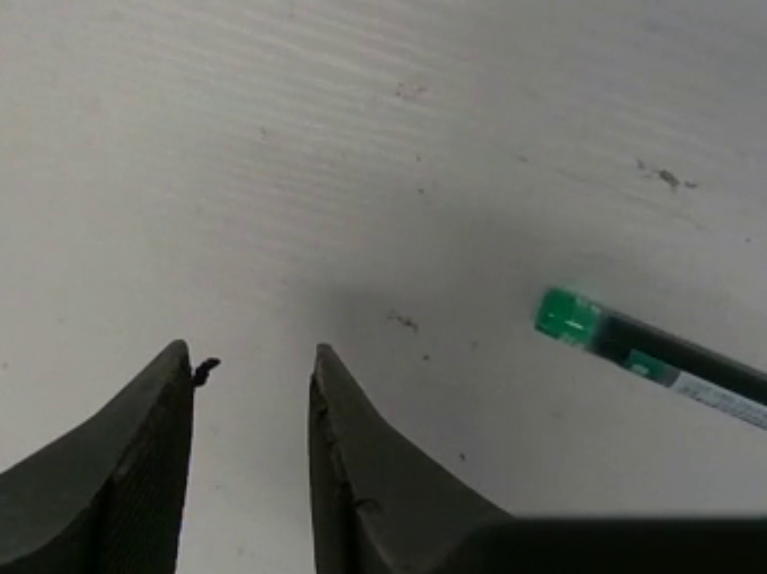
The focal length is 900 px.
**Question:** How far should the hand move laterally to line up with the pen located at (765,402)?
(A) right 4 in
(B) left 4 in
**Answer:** (A) right 4 in

